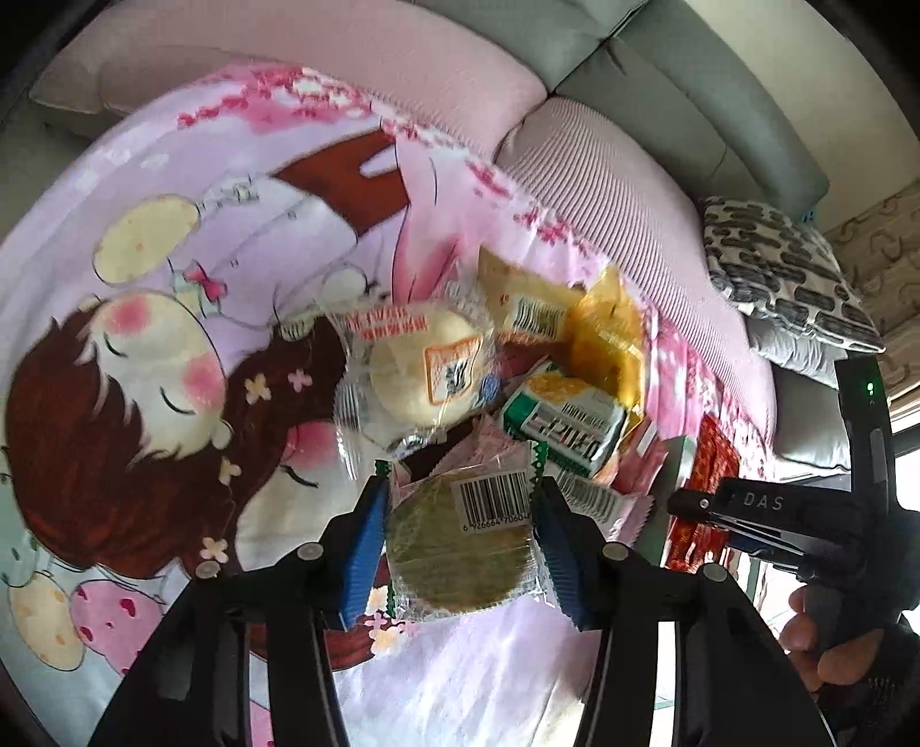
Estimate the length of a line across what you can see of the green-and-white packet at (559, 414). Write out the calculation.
Physical size ≈ 6.7 cm
Edges: (516, 388), (616, 450)
Size in pixels = √((616 - 516)² + (450 - 388)²) = 118 px
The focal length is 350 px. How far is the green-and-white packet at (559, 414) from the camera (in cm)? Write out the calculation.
Depth = focal length · physical size / size in pixels = 350 · 6.7 / 118 = 19.9 cm
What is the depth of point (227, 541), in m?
0.124
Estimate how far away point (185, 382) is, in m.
0.128
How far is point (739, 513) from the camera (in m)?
0.128
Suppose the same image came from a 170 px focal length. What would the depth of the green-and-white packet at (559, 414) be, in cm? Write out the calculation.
Depth = focal length · physical size / size in pixels = 170 · 6.7 / 118 = 9.7 cm
